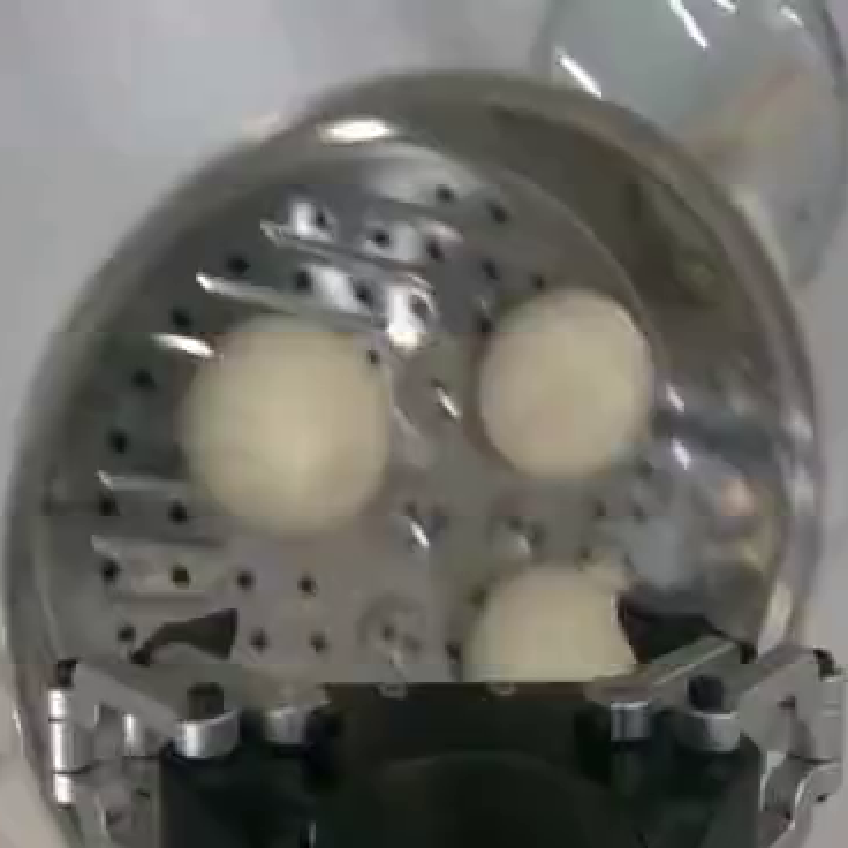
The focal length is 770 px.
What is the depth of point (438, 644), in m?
0.329
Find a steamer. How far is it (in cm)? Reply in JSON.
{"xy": [70, 531], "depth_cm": 26.2}
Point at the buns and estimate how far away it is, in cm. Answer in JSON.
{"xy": [291, 420], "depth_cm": 23.9}
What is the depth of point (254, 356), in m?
0.245
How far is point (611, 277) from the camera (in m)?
0.338
